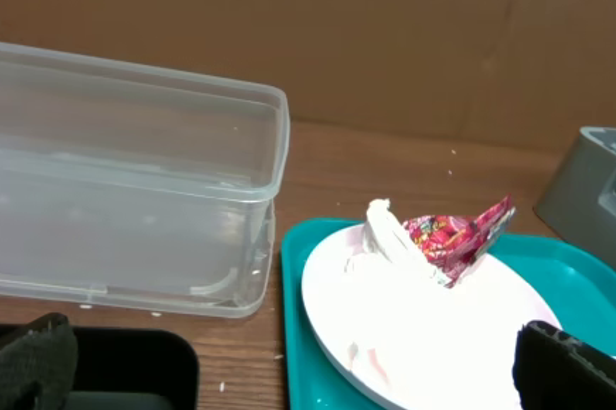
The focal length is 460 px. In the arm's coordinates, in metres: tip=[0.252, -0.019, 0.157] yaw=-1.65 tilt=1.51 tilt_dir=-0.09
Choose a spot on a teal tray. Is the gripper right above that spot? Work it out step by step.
Teal tray: pixel (599, 308)
Spot straight below the gripper: below the image
Offset right in the image ≈ 0.289 m
Offset up in the image ≈ 0.214 m
Image right, in the arm's axes = (cos(yaw), sin(yaw)) = (cos(-1.65), sin(-1.65)) = (-0.079, -0.997)
Image up, in the arm's axes = (-sin(yaw), cos(yaw)) = (0.997, -0.079)
Move = offset right * image right + offset up * image up = 0.289 * (-0.079, -0.997) + 0.214 * (0.997, -0.079) = (0.191, -0.305) m
Target = tip + move = (0.252, -0.019) + (0.191, -0.305) = (0.443, -0.324) m
Length of the move = sqrt(0.191^2 + (-0.305)^2) = 0.360 m
Lined up (within 0.02 m)? 0.360 >= 0.02, so no
